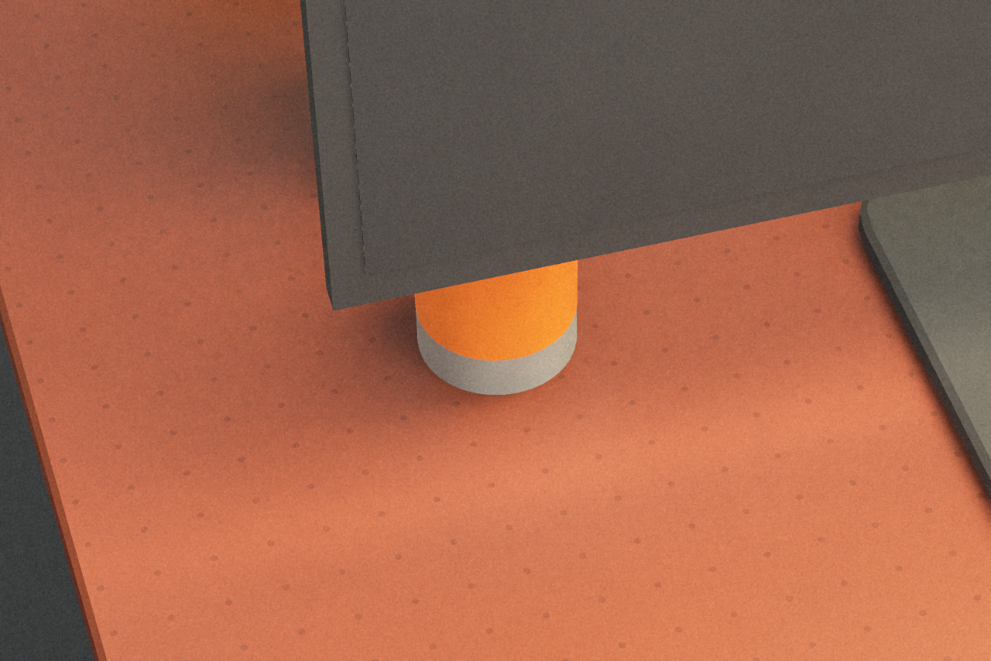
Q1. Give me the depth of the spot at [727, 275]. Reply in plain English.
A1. In this image, the depth of the spot at [727, 275] is roughly 84.0cm.

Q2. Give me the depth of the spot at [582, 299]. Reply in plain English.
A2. In this image, the depth of the spot at [582, 299] is roughly 83.4cm.

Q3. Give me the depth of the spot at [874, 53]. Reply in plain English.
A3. In this image, the depth of the spot at [874, 53] is roughly 69.4cm.

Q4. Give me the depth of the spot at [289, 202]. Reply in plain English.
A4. In this image, the depth of the spot at [289, 202] is roughly 86.5cm.

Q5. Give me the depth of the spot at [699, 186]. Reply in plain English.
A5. In this image, the depth of the spot at [699, 186] is roughly 71.2cm.

